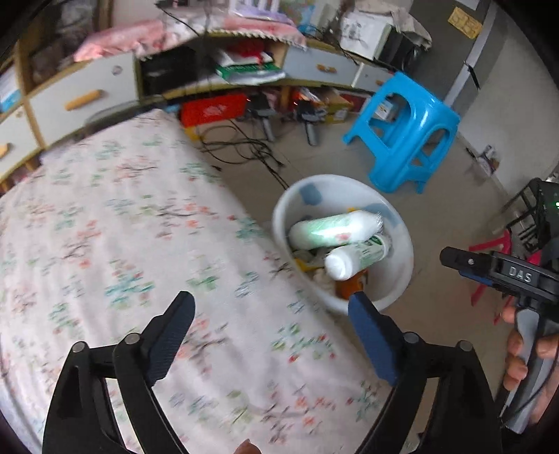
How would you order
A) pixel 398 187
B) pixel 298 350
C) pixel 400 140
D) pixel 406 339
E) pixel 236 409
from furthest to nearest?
1. pixel 398 187
2. pixel 400 140
3. pixel 298 350
4. pixel 236 409
5. pixel 406 339

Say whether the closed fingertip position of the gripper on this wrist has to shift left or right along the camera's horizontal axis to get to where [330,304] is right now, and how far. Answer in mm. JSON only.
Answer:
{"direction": "right", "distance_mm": 53}

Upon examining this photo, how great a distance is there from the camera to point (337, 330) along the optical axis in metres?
0.166

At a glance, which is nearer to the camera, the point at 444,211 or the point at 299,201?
the point at 299,201

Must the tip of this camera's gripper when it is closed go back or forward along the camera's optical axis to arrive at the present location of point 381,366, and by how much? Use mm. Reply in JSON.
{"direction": "back", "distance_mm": 68}

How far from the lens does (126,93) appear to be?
1.390ft

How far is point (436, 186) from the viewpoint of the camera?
965mm

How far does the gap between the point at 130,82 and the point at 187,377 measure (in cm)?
72.2

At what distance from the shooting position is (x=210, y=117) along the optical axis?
0.719m

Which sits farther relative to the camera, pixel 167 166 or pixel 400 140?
pixel 400 140

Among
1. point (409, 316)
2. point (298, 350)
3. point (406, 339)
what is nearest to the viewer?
point (406, 339)

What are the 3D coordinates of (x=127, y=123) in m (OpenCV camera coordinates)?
(-0.232, -0.177, 0.247)

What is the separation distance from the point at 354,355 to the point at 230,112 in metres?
0.872

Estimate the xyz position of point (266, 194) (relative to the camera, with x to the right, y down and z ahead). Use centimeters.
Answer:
(-2.1, -11.7, 62.1)

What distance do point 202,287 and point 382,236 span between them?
0.230m

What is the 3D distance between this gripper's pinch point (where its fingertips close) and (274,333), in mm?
48

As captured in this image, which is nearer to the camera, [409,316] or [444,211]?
[409,316]

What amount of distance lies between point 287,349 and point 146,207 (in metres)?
0.184

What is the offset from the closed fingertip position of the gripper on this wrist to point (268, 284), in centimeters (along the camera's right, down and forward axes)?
(-0.4, 0.7, 4.4)

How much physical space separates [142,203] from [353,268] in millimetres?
234

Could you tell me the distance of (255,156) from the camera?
69.4 centimetres

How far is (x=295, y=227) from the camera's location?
0.882 feet

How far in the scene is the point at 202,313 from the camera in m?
0.151

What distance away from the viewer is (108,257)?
153 mm

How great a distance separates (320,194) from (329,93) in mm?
970

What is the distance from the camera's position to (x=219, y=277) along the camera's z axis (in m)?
0.169

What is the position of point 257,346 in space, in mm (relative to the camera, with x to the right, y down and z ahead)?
(-12, 85, 146)
